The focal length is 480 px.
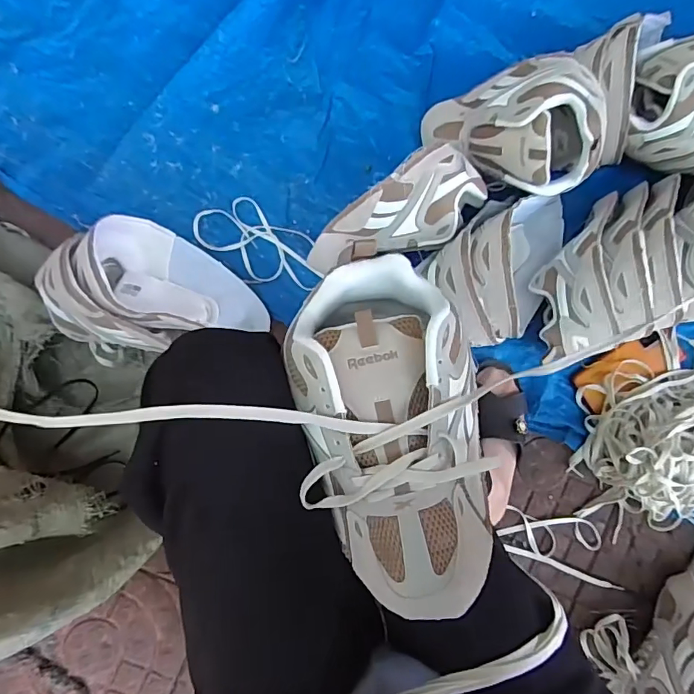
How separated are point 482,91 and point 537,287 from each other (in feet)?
0.857

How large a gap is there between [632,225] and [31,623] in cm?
81.2

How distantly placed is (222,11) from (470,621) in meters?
0.889

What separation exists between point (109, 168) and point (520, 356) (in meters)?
0.660

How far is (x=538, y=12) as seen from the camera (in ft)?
2.536

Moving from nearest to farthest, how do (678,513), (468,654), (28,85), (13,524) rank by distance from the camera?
(468,654) → (13,524) → (678,513) → (28,85)

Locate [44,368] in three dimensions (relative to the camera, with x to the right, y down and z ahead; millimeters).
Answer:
(-423, 36, 692)

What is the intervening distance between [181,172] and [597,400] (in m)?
0.694

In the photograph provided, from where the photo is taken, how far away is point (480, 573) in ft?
1.026

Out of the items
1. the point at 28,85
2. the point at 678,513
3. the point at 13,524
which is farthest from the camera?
the point at 28,85

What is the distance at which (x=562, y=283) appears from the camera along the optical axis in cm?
61.0

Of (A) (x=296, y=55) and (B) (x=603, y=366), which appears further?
(A) (x=296, y=55)

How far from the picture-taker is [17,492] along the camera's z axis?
0.522m

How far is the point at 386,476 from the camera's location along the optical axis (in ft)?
1.000

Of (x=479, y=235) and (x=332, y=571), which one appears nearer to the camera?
(x=332, y=571)

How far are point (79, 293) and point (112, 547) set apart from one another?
0.305 metres

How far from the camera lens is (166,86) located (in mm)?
752

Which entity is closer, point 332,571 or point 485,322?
point 332,571

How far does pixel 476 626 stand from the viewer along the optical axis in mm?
324

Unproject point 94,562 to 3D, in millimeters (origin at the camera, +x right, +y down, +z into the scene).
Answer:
(-297, 260, 557)

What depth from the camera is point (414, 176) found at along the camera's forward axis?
22.95 inches

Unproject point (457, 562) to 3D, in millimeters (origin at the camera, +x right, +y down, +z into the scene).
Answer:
(74, 145, 304)

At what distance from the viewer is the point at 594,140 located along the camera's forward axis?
564mm
